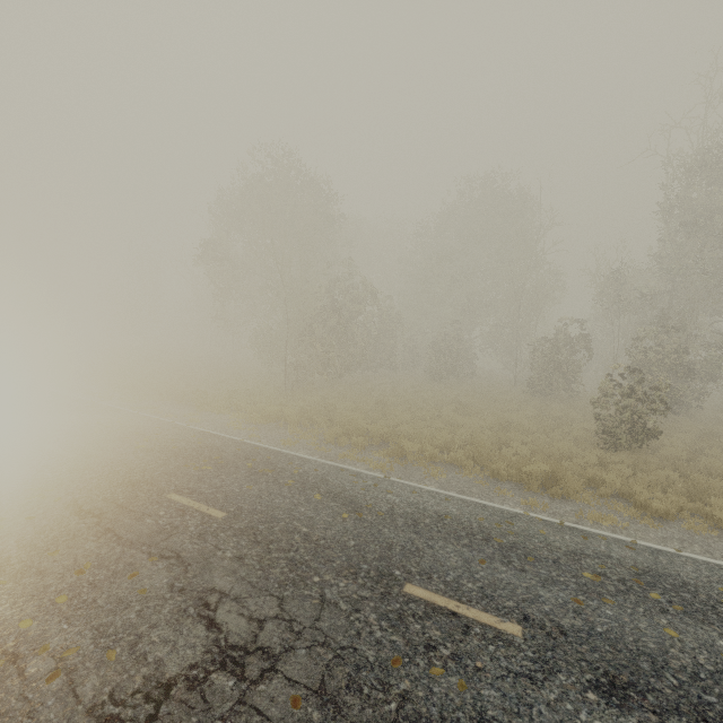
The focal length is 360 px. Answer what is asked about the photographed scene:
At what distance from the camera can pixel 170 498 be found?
7.09 metres

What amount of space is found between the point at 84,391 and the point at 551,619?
63.7 ft

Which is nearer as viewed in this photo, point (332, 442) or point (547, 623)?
point (547, 623)

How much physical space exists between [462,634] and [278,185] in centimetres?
2540

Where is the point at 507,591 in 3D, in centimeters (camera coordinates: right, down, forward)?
(208, 327, 514)

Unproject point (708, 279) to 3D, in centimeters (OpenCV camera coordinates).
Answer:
(1653, -390, 1720)

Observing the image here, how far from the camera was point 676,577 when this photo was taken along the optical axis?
18.9 feet

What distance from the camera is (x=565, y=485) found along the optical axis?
901 cm

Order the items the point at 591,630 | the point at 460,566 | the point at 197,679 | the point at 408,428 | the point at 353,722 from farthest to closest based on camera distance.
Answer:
the point at 408,428 → the point at 460,566 → the point at 591,630 → the point at 197,679 → the point at 353,722

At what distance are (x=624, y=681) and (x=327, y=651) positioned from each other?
321 cm

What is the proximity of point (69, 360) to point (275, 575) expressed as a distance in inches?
1047

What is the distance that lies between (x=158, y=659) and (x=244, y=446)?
6.81m

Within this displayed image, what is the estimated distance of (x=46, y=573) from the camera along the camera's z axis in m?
4.98

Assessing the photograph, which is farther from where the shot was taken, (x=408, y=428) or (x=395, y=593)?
(x=408, y=428)

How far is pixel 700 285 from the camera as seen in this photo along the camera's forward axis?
18359 millimetres

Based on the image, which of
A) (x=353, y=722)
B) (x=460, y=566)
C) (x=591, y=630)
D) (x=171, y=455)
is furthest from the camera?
(x=171, y=455)

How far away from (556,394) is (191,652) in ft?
76.7

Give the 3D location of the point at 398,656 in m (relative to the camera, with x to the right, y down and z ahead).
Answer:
(0.41, 3.26, 3.99)

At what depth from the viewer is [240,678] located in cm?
369

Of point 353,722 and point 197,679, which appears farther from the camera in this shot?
point 197,679

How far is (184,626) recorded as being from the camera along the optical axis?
14.0 ft

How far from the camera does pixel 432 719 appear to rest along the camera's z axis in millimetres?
3398
